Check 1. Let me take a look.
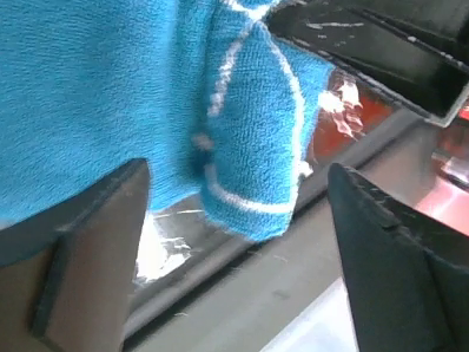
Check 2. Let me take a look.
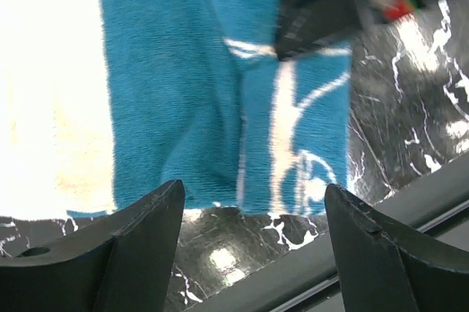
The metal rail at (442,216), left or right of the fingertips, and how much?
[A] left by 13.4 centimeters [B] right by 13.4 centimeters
[B]
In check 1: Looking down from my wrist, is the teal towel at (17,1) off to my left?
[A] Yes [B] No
[A]
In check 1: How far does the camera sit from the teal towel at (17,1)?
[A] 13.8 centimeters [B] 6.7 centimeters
[A]
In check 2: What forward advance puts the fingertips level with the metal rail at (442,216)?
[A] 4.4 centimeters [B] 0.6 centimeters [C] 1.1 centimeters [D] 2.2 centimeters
[A]
